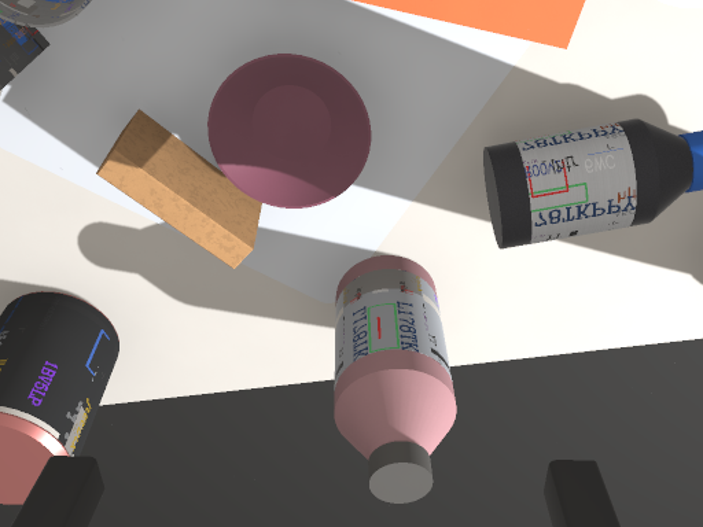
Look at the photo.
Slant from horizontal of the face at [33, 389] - 90 degrees
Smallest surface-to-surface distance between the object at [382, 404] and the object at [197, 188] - 6.8 centimeters
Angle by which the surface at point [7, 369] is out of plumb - 0 degrees
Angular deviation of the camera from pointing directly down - 33 degrees
